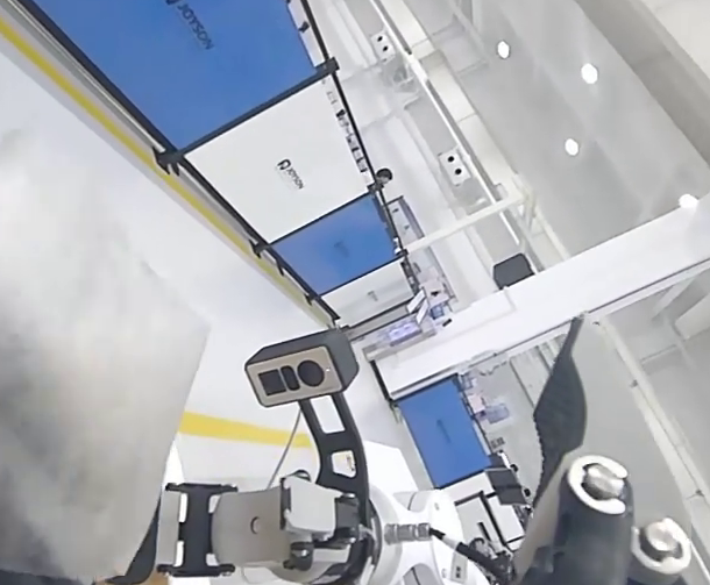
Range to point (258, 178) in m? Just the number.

3.59

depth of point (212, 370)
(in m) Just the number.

2.62

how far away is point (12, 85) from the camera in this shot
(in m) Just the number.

1.92

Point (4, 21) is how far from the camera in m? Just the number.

2.02

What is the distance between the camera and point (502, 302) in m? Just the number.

6.23

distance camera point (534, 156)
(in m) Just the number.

7.08

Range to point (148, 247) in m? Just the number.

2.51

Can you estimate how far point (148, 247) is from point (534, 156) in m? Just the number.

5.74

